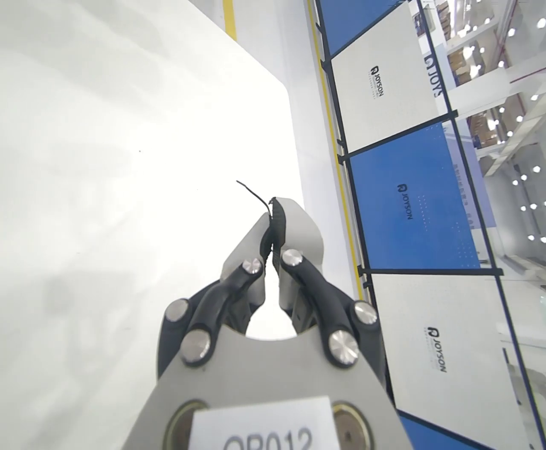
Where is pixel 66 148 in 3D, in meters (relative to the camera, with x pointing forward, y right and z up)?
(0.206, -0.239, 0.069)

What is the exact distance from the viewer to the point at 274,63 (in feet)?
5.560

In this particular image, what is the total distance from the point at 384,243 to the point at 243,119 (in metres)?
1.828

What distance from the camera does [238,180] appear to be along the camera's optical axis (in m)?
0.358

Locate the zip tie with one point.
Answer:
(252,192)

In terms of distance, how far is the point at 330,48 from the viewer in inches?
93.39

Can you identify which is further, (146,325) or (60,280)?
(146,325)

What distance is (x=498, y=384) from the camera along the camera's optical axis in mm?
1142

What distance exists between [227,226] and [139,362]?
0.649 feet

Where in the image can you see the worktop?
(106,127)

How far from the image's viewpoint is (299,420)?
0.044 metres

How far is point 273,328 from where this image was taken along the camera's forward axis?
14.26 inches

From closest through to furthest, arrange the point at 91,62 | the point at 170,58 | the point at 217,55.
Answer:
the point at 91,62 → the point at 170,58 → the point at 217,55

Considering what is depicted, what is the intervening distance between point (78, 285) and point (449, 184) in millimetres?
2055

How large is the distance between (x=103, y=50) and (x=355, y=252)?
201.6cm

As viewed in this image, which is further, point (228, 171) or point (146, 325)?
point (228, 171)

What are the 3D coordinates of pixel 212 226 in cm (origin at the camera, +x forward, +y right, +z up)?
(31.0, -12.0, -2.5)

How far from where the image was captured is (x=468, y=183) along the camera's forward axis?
1473 mm

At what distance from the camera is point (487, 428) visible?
1.141 metres
